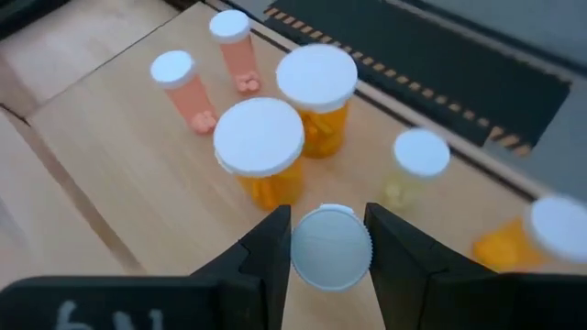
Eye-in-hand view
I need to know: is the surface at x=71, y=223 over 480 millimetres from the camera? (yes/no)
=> no
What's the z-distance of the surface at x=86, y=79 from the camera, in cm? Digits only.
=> 27.0
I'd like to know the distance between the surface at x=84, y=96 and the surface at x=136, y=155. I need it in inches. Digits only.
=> 3.5
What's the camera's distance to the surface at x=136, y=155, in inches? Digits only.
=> 8.9
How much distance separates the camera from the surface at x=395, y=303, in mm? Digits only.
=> 76
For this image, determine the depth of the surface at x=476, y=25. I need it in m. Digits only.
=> 1.491
